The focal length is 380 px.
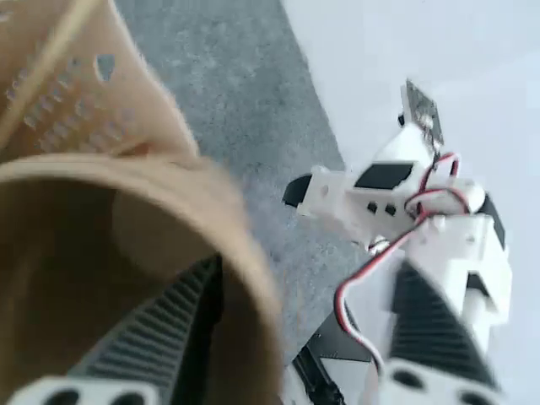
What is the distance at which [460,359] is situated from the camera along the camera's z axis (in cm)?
8.1

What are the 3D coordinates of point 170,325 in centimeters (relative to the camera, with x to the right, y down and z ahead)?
(-2.2, 3.2, 9.6)

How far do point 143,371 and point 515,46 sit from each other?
61.4cm

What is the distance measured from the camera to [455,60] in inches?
20.92

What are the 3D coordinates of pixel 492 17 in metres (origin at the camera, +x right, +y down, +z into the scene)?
(0.311, -0.243, 0.516)

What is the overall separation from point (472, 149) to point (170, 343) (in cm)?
57.5

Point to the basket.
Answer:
(75, 110)

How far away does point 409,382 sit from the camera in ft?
0.245

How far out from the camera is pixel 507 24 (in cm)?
51.4

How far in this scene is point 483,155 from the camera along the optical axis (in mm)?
549

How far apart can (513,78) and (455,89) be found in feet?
0.234

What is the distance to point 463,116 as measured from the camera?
1.797 ft

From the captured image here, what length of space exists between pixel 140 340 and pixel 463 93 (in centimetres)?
57.7

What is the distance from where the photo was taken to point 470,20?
519 mm

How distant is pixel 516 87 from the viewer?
1.690ft
